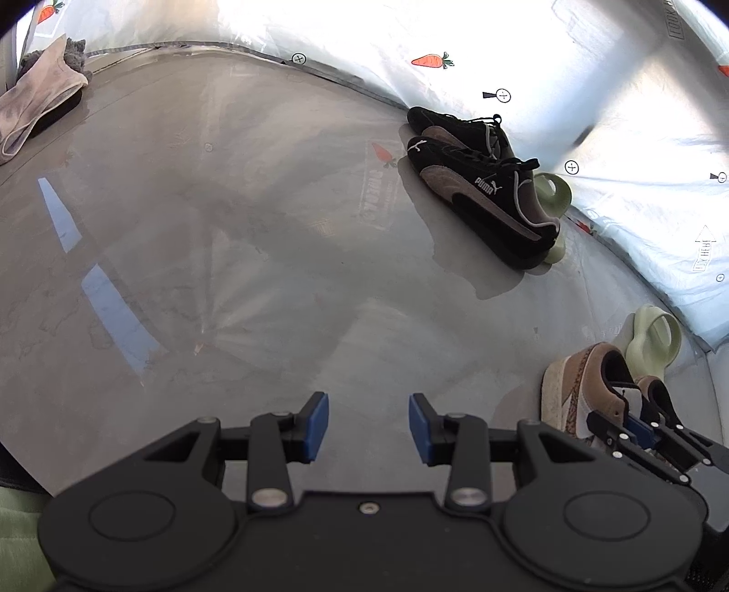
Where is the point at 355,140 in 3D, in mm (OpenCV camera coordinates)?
(-21, -246, 430)

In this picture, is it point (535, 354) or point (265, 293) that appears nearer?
point (265, 293)

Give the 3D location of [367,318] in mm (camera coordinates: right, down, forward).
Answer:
(-3, 2, 280)

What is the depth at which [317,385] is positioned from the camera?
0.23m

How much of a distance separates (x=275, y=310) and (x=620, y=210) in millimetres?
698

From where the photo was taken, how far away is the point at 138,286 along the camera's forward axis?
0.714 ft

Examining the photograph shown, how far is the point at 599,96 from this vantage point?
1.290 feet

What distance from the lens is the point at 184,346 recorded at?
0.21 meters

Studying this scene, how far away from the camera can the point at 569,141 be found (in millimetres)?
493

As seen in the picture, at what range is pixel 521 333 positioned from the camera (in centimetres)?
34.4

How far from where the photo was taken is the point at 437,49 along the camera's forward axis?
44.9 cm

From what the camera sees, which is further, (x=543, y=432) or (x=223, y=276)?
(x=223, y=276)

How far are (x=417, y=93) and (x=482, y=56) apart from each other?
14.3cm

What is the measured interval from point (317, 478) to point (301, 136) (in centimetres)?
39.3

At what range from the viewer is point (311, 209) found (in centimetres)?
32.5

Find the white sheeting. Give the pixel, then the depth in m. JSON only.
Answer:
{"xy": [592, 68], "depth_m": 0.358}

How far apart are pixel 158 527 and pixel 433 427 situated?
8.1 cm

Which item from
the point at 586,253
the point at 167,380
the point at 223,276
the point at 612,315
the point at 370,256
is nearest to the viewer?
the point at 167,380

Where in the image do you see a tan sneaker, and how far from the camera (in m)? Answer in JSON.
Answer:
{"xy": [579, 387], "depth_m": 0.253}
